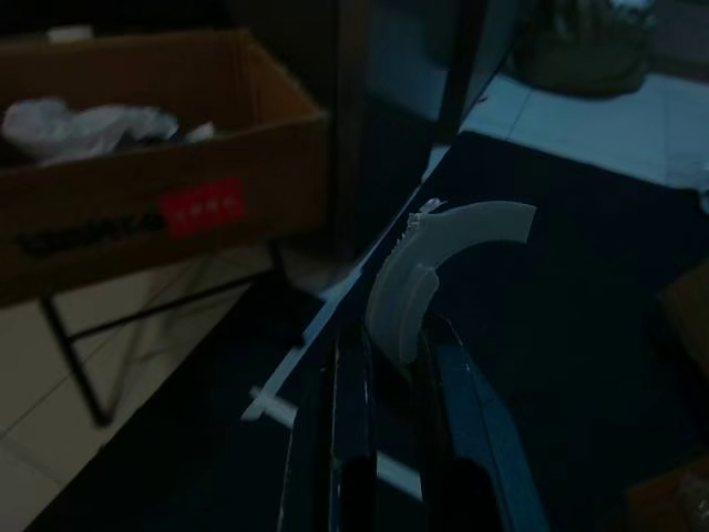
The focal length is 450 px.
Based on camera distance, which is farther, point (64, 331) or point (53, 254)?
point (64, 331)

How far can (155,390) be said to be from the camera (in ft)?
2.914

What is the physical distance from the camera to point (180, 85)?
739 mm

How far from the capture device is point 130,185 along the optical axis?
1.610 feet

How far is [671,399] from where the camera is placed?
91.8 centimetres

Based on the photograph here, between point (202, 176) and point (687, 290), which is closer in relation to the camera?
point (202, 176)

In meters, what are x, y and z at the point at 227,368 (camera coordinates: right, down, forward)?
(-0.260, 0.223, 0.924)

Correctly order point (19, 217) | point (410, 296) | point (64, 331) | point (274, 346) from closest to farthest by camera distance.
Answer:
point (410, 296) → point (19, 217) → point (64, 331) → point (274, 346)

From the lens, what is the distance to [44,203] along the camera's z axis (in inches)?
18.22

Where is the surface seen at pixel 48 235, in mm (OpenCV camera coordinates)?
(-332, -26, 489)

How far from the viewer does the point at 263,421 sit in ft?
2.779

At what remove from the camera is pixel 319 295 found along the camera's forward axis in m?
1.075

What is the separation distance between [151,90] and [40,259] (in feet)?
1.149

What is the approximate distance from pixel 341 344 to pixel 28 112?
0.696 metres

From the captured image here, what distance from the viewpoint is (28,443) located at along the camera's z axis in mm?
816

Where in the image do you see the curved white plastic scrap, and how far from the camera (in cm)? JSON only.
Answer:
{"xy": [397, 275], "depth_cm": 8.8}

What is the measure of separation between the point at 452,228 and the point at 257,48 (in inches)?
27.95

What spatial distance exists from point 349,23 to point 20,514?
0.965 metres
